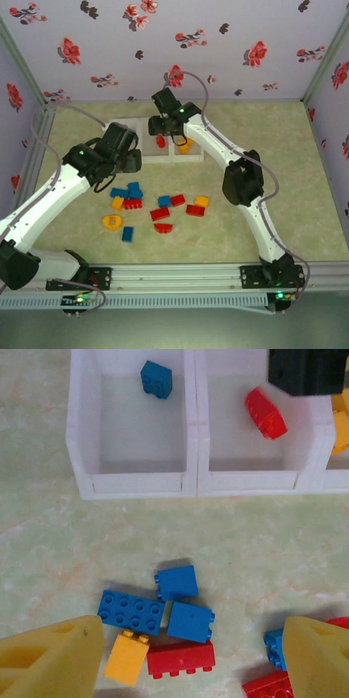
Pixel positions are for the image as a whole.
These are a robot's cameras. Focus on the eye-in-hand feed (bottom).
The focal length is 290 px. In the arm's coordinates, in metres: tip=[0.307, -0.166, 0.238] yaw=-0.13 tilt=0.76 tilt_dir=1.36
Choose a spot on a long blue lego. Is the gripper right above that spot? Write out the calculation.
Long blue lego: at (130, 612)
Going straight down, the gripper lands at: (177, 601)
Offset right in the image ≈ -0.046 m
Offset up in the image ≈ -0.011 m
Image right, in the arm's axes = (cos(yaw), sin(yaw)) = (cos(-0.13), sin(-0.13)) = (0.992, -0.130)
Image up, in the arm's axes = (-sin(yaw), cos(yaw)) = (0.130, 0.992)
Move = offset right × image right + offset up × image up = -0.046 × (0.992, -0.130) + (-0.011) × (0.130, 0.992) = (-0.047, -0.005) m
Goal = tip + move = (0.307, -0.166) + (-0.047, -0.005) = (0.260, -0.171) m
Distance to move = √((-0.047)² + (-0.005)²) = 0.047 m
Lined up (within 0.02 m)? 0.047 ≥ 0.02, so no
